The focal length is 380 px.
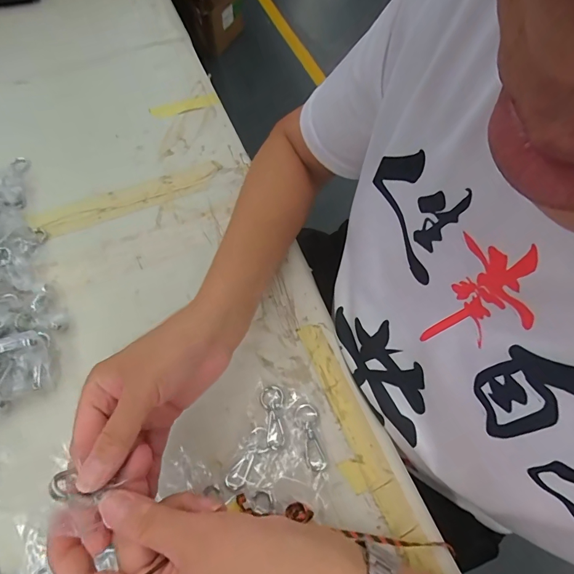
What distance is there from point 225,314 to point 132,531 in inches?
6.03

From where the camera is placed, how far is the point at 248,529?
236mm

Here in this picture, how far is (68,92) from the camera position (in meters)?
0.615

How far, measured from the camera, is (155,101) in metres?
0.685

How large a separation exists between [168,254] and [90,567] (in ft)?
0.969

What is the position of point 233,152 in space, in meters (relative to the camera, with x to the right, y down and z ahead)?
(-0.070, -0.177, 0.506)

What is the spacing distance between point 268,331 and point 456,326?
0.190m

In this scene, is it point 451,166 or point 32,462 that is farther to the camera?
point 32,462

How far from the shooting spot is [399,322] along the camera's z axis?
320 millimetres

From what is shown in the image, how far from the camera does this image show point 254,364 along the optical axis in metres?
0.388

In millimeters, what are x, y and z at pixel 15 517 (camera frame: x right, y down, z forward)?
(-231, 196, 327)

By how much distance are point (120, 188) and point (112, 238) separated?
0.252 ft

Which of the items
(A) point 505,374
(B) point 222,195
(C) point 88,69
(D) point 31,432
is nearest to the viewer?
(A) point 505,374

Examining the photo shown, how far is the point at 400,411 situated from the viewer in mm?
332

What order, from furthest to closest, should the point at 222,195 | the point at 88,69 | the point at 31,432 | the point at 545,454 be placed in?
the point at 88,69, the point at 222,195, the point at 31,432, the point at 545,454

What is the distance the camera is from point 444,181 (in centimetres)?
24.4

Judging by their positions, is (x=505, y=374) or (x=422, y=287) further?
(x=422, y=287)

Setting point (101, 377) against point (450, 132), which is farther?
point (101, 377)

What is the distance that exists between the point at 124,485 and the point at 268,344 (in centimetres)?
18.0

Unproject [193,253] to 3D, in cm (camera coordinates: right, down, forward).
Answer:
(-10.7, -3.8, 44.0)

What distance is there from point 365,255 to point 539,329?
152 mm

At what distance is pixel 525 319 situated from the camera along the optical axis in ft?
0.700

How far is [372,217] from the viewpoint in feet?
1.034
